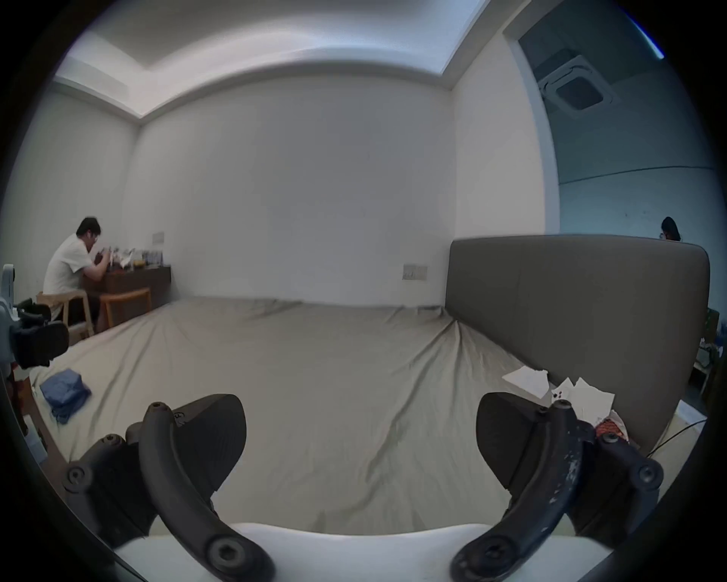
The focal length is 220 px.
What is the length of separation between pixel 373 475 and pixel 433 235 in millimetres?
1444

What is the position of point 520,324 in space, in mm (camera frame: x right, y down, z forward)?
(630, 131, 714)

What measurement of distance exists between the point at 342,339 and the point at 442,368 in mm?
424

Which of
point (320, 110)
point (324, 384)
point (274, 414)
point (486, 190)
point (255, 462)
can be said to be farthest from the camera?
point (320, 110)

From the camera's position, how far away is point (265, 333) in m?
0.883

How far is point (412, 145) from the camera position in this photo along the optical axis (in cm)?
131.4

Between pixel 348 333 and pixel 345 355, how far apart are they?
0.701ft

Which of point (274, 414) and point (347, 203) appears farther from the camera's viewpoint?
point (347, 203)

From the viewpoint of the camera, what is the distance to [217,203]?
1288 millimetres

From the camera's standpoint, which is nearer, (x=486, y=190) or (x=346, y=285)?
(x=486, y=190)

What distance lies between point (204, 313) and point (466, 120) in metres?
2.164

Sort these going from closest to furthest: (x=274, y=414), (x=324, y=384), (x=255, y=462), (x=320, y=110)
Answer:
(x=255, y=462) → (x=274, y=414) → (x=324, y=384) → (x=320, y=110)

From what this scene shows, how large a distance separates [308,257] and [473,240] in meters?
1.057

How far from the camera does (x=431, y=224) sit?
143.0 centimetres

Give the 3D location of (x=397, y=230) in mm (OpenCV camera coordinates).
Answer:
(233, -419, 1423)

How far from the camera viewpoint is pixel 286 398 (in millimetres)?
489

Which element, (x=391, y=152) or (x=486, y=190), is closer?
(x=486, y=190)

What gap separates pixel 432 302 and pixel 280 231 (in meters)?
1.200

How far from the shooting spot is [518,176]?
2.457ft

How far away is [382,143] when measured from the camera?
1.302 metres

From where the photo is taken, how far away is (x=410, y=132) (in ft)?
4.239

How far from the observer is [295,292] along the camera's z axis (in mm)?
1450

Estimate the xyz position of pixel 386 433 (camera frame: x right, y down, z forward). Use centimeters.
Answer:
(4.9, 30.4, 39.7)
